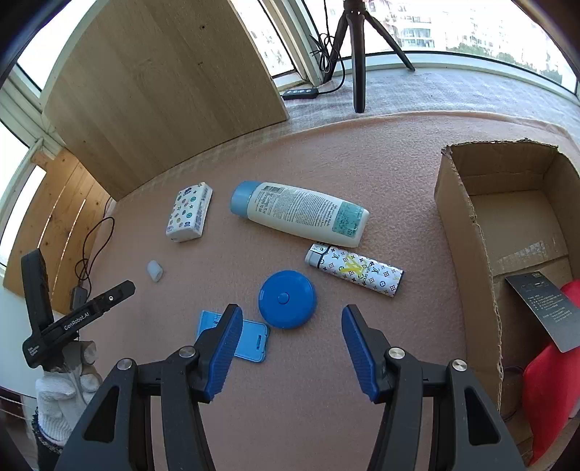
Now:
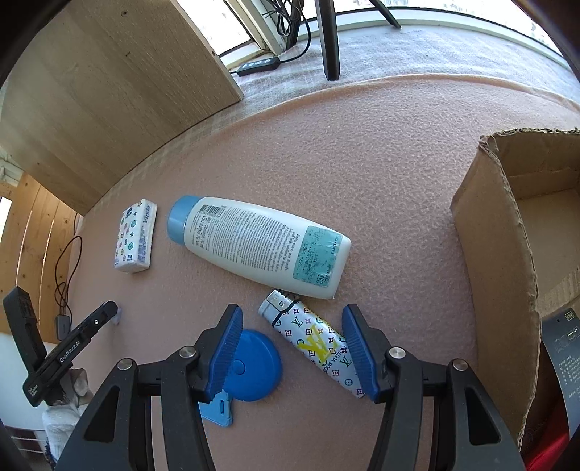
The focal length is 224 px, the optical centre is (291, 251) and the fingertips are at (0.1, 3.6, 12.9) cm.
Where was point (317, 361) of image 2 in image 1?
[356, 276]
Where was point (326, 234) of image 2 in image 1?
[354, 206]
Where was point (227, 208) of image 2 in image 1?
[285, 188]
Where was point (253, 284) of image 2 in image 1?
[299, 241]
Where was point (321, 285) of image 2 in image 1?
[350, 236]
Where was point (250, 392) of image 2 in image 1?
[290, 319]
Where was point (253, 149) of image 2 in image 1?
[299, 156]
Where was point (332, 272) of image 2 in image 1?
[357, 229]
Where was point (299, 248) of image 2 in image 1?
[337, 212]
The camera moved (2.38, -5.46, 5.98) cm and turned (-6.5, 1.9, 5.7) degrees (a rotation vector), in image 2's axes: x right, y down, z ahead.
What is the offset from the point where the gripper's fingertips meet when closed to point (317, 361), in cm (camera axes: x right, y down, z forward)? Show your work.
In image 1: (356, 276)
Lens distortion: too large to triangulate
Depth by eye ≈ 11.0 cm
Right of the camera ≈ 1.4 cm
Down from the camera ≈ 6.0 cm
From the fingertips = (right, down, depth) - fingertips = (1.4, 6.0, 11.0) - (0.1, 3.6, 12.9) = (1.3, 2.4, -1.9) cm
Between the fingers? maybe
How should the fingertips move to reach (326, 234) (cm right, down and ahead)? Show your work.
In image 1: (354, 206)
Lens distortion: small
With the camera's turn undone = (354, 206) rotated by (6.5, -1.9, -5.7) degrees = (342, 173)
Parallax in y = 173 - 234 = -61 px
Pixels from centre = 173 - 251 = -78 px
Depth = (focal length * move down - pixels from centre * move ahead) / parallax = (224 * (-5.46) - (-78) * 5.98) / (-61) = (-1223.04 - (-466.44)) / (-61) = -756.6 / (-61) = 12.4 cm
Right of the camera = (x - centre x) * depth / focal length = (326 - 291) * 12.4 / 224 = 1.9 cm
Down from the camera = (y - centre y) * depth / focal length = (234 - 251) * 12.4 / 224 = -0.9 cm
From the fingertips = (right, down, depth) - fingertips = (1.9, -0.9, 12.4) - (0.1, 3.6, 12.9) = (1.8, -4.5, -0.5) cm
Between the fingers? no
